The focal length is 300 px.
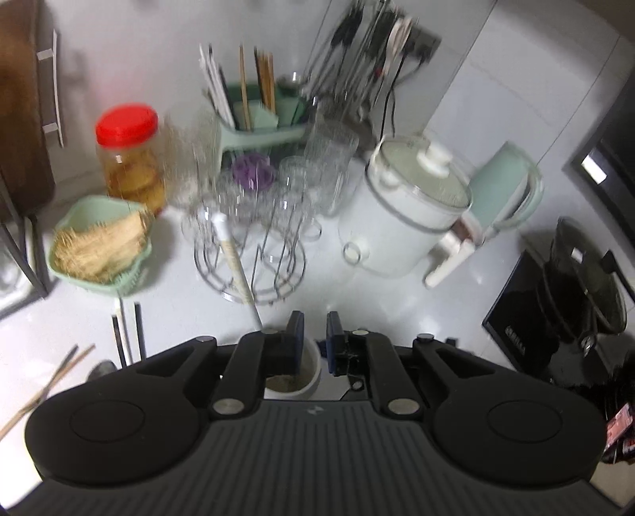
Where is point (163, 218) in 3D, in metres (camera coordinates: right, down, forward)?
(-0.241, -0.050, 0.425)

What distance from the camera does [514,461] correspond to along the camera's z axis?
0.116 ft

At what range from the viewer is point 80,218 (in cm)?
31.5

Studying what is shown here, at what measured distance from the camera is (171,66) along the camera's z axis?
0.334 meters

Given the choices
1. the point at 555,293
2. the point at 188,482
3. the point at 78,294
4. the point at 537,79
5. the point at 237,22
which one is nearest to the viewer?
the point at 188,482

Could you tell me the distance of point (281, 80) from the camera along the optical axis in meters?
0.463

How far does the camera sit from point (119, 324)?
30.1 centimetres

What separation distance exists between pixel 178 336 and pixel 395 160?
368 mm

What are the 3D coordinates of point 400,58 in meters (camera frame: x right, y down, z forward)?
(0.203, -0.464, 0.596)

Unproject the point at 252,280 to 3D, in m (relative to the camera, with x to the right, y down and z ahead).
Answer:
(-0.089, 0.042, 0.407)

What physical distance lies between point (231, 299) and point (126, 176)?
22.3cm

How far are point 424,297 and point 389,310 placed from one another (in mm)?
85

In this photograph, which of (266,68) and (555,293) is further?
(555,293)

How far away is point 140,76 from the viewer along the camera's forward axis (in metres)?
0.313

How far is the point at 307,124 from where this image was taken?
0.466 meters

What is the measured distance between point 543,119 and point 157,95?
977mm

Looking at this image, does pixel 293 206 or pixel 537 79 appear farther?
pixel 537 79

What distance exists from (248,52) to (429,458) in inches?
20.33

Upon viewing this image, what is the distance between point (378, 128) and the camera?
2.571 feet

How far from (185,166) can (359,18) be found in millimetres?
371

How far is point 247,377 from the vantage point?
7.0cm

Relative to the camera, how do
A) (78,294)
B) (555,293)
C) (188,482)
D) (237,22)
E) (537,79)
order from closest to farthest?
(188,482)
(78,294)
(237,22)
(555,293)
(537,79)

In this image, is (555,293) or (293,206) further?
(555,293)
